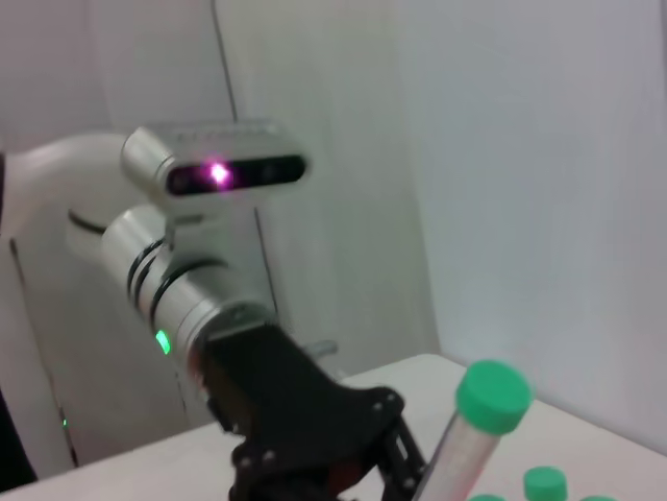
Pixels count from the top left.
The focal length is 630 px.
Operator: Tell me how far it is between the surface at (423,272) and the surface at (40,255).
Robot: 99.5cm
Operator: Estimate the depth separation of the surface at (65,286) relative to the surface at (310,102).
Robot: 32.9cm
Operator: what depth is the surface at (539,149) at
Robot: 64.0cm
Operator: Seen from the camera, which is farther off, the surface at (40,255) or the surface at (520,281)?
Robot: the surface at (40,255)
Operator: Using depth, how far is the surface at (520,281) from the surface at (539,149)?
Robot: 16.0cm
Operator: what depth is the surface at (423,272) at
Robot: 94.2cm
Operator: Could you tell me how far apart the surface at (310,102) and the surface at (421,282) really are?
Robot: 44.4cm
